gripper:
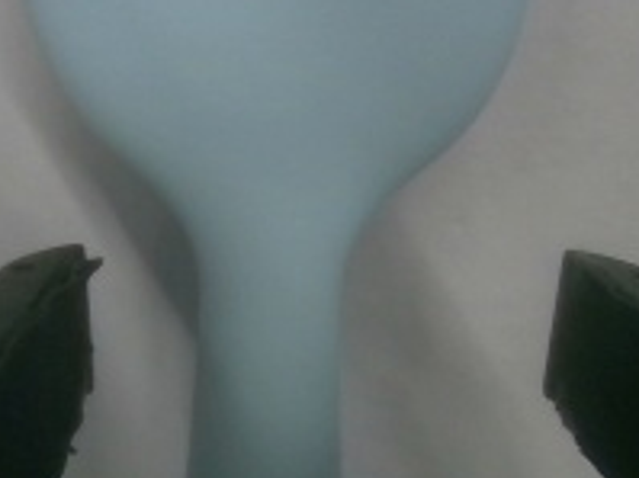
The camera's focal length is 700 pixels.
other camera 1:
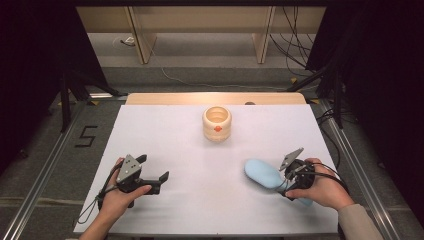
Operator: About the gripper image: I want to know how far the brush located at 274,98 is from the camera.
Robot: The depth is 8.0 cm.
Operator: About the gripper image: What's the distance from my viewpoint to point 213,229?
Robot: I'd say 8.3 cm.
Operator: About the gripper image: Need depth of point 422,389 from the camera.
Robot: Roughly 13.3 cm from the viewpoint.
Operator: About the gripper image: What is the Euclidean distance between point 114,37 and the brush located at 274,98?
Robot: About 2.0 cm, straight-line.
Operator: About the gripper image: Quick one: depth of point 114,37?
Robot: 7.9 cm from the camera.
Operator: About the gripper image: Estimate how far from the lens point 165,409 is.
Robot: Point 165,409 sits about 12.6 cm away.
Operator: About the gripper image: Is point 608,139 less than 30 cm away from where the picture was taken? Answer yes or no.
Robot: yes
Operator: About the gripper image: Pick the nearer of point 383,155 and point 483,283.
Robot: Point 383,155 is the nearer one.
